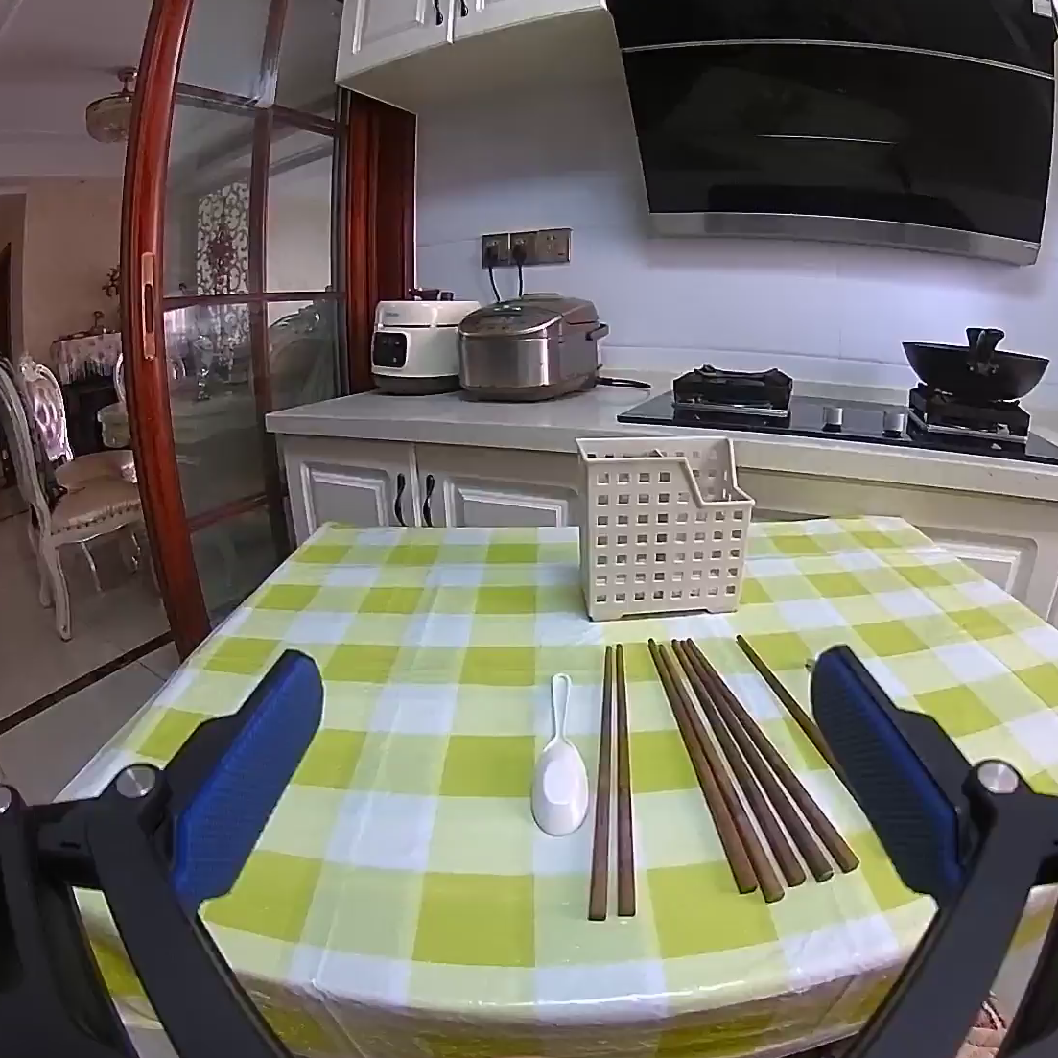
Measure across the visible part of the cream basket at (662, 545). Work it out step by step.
True size ≈ 14.9 cm
Opposite edges: (580, 530), (751, 524)
Size in pixels = sqrt((751 - 580)^2 + (530 - 524)^2) = 171 px
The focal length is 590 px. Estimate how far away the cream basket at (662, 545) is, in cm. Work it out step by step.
Distance from the camera = focal length * true size / size in pixels = 590 * 14.9 / 171 = 51.4 cm
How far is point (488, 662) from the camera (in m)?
0.450
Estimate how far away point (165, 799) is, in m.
0.063
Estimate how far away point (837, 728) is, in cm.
9.6
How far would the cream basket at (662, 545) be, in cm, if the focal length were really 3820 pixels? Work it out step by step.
Distance from the camera = focal length * true size / size in pixels = 3820 * 14.9 / 171 = 332.9 cm
